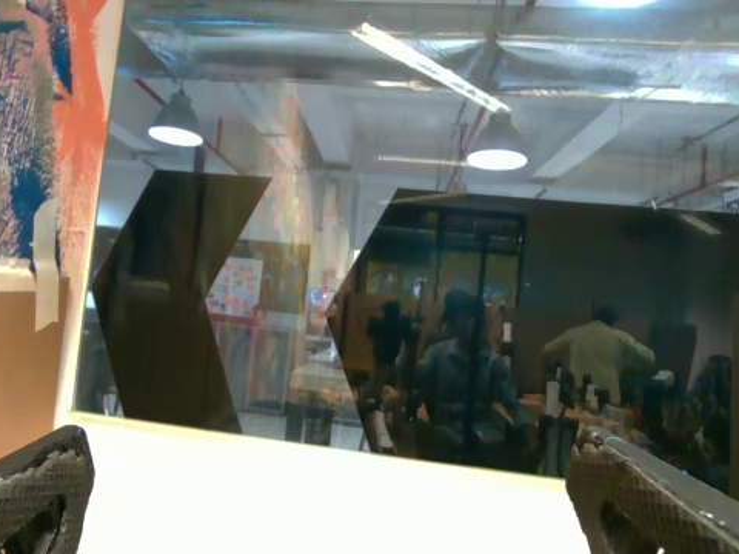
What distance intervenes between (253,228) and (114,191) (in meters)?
0.25

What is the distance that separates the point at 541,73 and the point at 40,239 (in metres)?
0.79

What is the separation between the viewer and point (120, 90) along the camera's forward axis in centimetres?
81.3

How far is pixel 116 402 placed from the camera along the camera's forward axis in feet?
2.60

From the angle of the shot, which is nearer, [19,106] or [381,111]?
[19,106]

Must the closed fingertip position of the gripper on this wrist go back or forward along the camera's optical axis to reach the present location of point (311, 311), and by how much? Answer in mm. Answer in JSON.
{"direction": "forward", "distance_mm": 696}

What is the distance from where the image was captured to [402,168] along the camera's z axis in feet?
2.62

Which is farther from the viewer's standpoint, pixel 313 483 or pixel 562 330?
pixel 562 330

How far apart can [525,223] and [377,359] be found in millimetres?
309

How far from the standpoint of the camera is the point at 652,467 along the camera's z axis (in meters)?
0.08

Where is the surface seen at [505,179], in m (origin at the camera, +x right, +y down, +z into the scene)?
(0.208, -0.151, 0.794)

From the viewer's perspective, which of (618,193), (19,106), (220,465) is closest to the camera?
(19,106)

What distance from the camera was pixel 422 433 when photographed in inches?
30.49

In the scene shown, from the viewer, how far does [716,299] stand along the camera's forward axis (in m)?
0.78

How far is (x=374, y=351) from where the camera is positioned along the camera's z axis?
784 millimetres

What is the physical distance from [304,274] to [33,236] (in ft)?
1.31

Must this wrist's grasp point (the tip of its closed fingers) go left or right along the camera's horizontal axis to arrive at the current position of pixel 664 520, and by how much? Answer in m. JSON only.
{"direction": "right", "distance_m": 0.051}

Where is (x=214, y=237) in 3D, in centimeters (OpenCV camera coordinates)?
(-25.4, -6.4, 80.1)

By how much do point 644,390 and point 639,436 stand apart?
0.222 feet

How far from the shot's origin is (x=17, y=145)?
0.64 meters

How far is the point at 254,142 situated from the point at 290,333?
12.43 inches

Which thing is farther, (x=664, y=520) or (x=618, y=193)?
(x=618, y=193)

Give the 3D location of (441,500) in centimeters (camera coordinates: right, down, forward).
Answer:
(10.1, 32.2, 72.7)

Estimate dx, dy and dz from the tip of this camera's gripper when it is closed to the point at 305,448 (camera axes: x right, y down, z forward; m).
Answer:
(-0.092, 0.236, 0.684)

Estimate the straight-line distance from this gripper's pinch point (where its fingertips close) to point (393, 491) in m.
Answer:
0.70

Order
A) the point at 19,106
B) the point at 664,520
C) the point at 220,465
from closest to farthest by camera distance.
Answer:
the point at 664,520 → the point at 19,106 → the point at 220,465

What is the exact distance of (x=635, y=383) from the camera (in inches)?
30.31
